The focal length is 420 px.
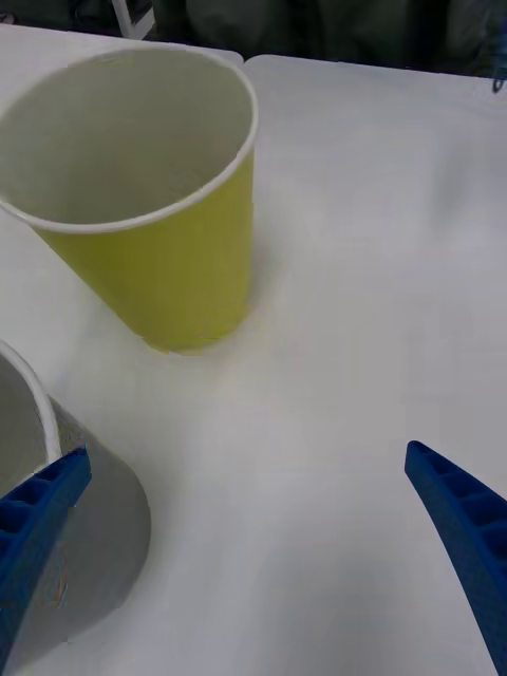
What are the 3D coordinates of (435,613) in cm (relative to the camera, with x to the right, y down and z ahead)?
(15.0, 22.3, 33.6)

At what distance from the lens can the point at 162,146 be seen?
41.0 centimetres

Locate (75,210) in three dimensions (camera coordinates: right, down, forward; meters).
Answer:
(-0.172, -0.126, 0.403)

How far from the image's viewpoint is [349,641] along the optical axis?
33.2 cm

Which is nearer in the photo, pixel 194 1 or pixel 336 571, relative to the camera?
pixel 336 571

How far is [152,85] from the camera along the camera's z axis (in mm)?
369

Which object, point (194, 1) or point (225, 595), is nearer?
point (225, 595)

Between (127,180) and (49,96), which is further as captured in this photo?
(127,180)

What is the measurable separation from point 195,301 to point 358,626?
0.305 meters

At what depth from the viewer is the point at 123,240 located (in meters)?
0.276

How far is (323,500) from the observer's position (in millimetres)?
382

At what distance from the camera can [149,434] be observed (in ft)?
1.384

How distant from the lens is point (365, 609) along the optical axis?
1.116ft

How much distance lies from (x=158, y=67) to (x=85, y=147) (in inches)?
3.95

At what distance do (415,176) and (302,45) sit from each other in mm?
390

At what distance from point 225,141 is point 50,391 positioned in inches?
12.54

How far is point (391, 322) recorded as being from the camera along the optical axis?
1.507 feet

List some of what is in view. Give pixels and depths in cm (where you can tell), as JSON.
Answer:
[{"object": "gray bin", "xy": [100, 539]}, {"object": "green bin", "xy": [169, 264], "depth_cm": 31.2}]
